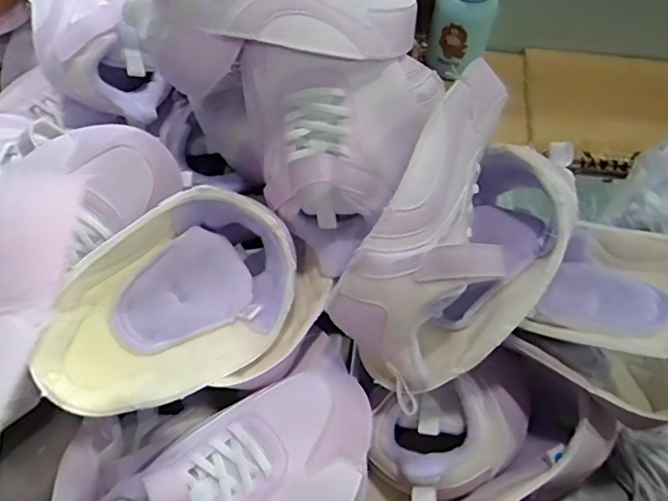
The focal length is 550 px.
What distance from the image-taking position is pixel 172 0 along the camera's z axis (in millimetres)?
398

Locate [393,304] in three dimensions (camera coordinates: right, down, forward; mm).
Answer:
(39, 35, 364)

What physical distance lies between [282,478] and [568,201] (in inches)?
11.01

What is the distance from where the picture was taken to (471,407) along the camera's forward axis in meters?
0.431

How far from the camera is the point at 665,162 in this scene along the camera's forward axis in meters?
0.553

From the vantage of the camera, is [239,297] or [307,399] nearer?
[307,399]

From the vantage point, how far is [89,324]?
45.4cm

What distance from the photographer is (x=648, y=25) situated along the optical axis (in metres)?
1.067

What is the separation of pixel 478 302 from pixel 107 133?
1.122 ft

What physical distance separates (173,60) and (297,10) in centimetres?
12.1

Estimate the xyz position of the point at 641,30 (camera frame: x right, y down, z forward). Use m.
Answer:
(0.608, -0.436, 1.096)

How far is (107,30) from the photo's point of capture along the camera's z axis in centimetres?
51.2

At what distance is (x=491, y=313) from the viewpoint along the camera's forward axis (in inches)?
16.46

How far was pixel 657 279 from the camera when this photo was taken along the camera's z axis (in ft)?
1.448

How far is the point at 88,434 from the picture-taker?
470 millimetres

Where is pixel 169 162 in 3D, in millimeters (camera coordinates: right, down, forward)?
(-146, -78, 487)

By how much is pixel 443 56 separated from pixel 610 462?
0.546 m

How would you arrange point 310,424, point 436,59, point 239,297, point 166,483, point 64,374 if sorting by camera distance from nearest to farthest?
point 166,483, point 310,424, point 64,374, point 239,297, point 436,59

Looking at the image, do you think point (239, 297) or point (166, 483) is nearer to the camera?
point (166, 483)

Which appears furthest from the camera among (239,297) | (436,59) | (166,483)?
(436,59)

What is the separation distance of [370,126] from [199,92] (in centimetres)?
15.8

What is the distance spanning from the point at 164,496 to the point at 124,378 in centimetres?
11.8

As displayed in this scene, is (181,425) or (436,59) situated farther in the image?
(436,59)
